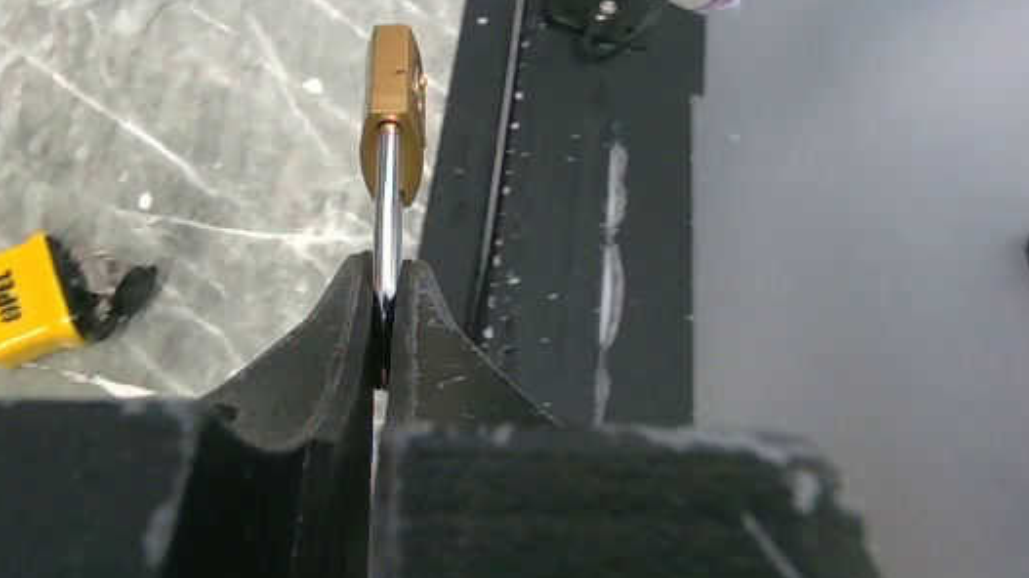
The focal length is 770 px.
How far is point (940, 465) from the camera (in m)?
0.42
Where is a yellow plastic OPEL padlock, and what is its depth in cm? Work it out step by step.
Pixel: (43, 299)
Edge pixels: (5, 250), (5, 366)
Size in the image = 366 − 250 = 116 px
Actual size ≈ 4.6 cm
Depth = focal length × actual size / size in the image = 770 × 4.6 / 116 = 30.5 cm
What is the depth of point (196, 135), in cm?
38.1
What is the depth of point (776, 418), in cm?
40.4
